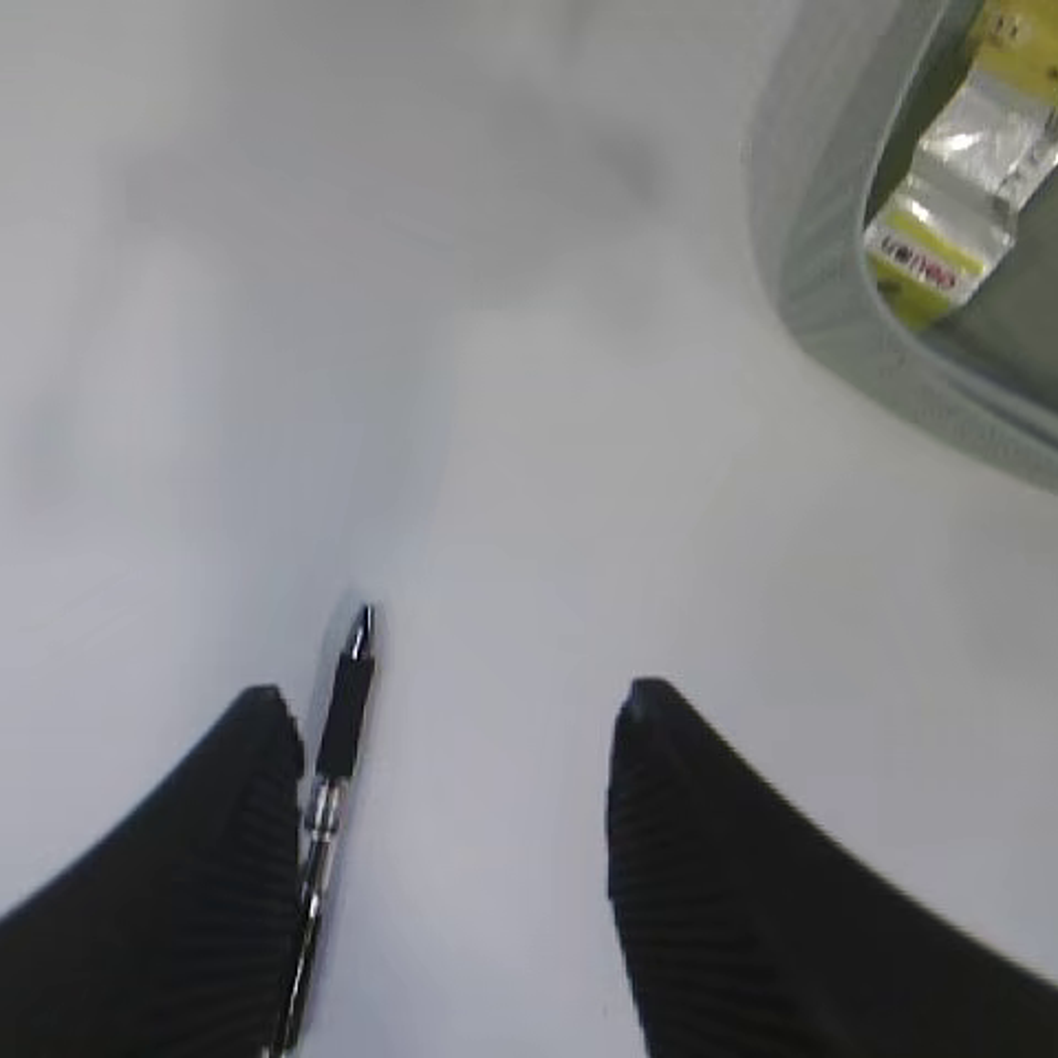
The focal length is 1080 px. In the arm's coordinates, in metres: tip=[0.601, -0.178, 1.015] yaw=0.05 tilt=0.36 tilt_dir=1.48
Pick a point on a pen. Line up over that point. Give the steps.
Pen: pixel (358, 655)
Going straight down, the gripper lands at: (399, 517)
Error right in the picture ≈ -0.013 m
Error up in the picture ≈ -0.041 m
Picture right, in the arm's axes = (cos(yaw), sin(yaw)) = (cos(0.05), sin(0.05)) = (0.999, 0.050)
Picture up, in the arm's axes = (-sin(yaw), cos(yaw)) = (-0.050, 0.999)
Move = error right × picture right + error up × picture up = -0.013 × (0.999, 0.050) + (-0.041) × (-0.050, 0.999) = (-0.011, -0.042) m
New position = tip + move = (0.601, -0.178) + (-0.011, -0.042) = (0.590, -0.220) m
Length of the move = √((-0.011)² + (-0.042)²) = 0.043 m
Lined up to begin with (within 0.02 m)? 0.043 ≥ 0.02, so no
